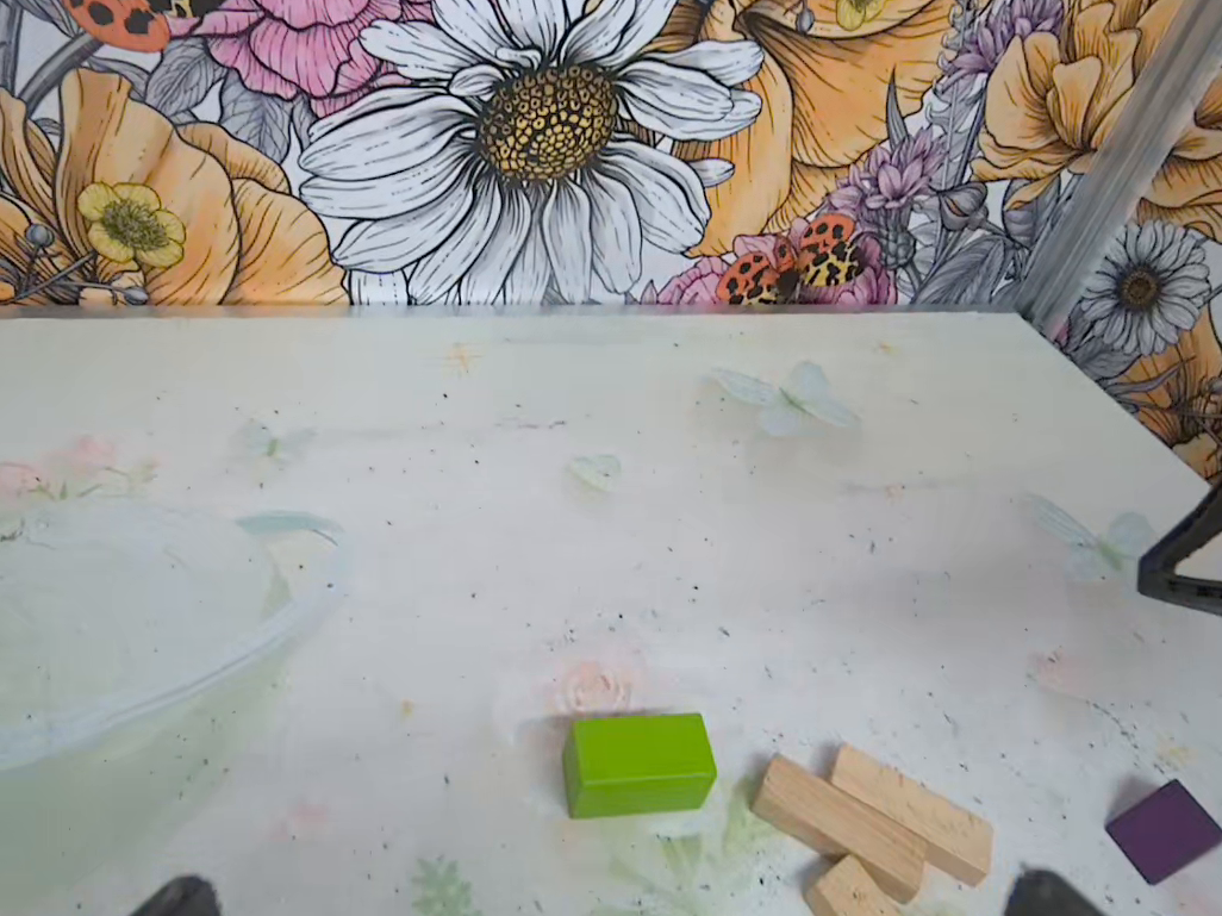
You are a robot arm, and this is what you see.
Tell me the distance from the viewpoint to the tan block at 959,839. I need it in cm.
~36.6 cm.
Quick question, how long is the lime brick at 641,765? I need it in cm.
~6.5 cm.
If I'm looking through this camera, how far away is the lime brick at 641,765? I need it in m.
~0.340 m.
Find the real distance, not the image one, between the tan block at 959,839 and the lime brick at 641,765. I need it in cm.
~15.4 cm.
